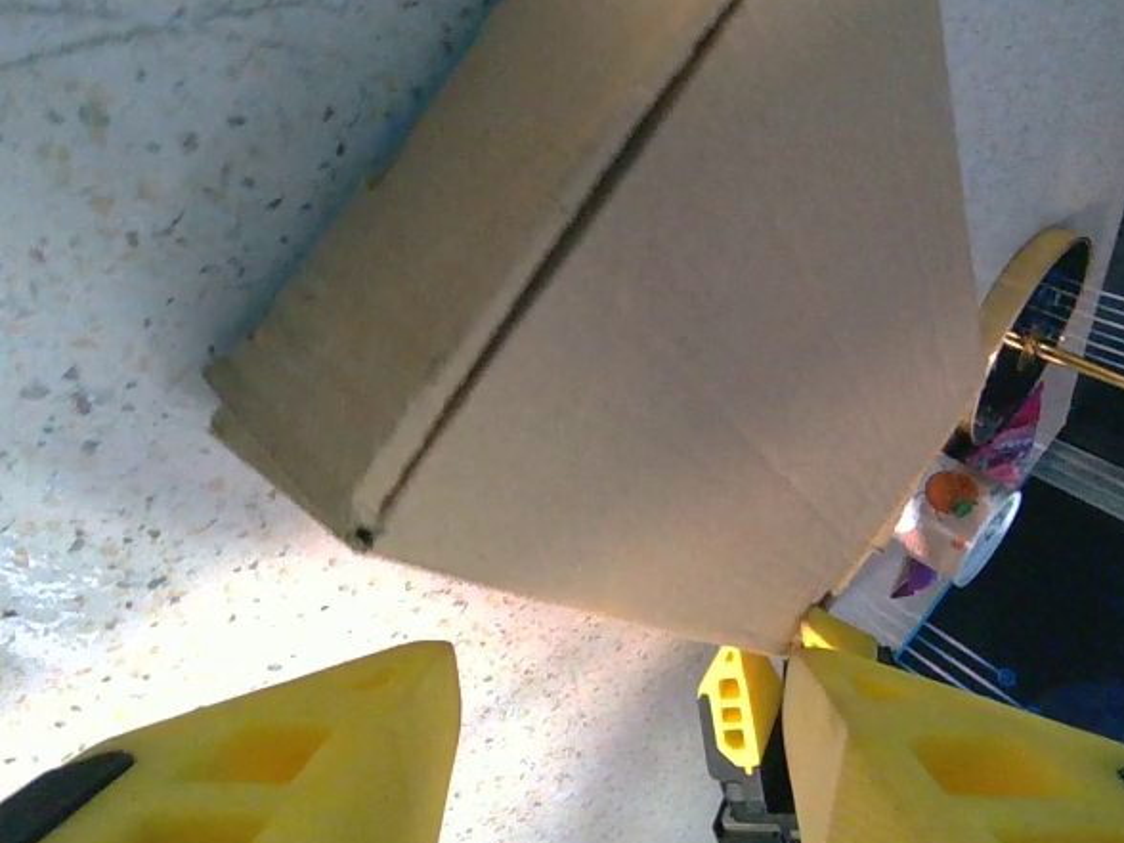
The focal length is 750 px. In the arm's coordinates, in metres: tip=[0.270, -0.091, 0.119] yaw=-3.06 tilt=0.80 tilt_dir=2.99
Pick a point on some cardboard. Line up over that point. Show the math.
Cardboard: pixel (643, 385)
Going straight down, the gripper lands at: (415, 499)
Offset right in the picture: about 0.052 m
Offset up in the picture: about -0.002 m
Picture right, in the arm's axes = (cos(yaw), sin(yaw)) = (cos(-3.06), sin(-3.06)) = (-0.997, -0.082)
Picture up, in the arm's axes = (-sin(yaw), cos(yaw)) = (0.082, -0.997)
Move = offset right * picture right + offset up * picture up = 0.052 * (-0.997, -0.082) + (-0.002) * (0.082, -0.997) = (-0.052, -0.002) m
New position = tip + move = (0.270, -0.091) + (-0.052, -0.002) = (0.218, -0.093) m
Distance to move = sqrt((-0.052)^2 + (-0.002)^2) = 0.052 m
Lined up already (within 0.02 m)? 0.052 >= 0.02, so no
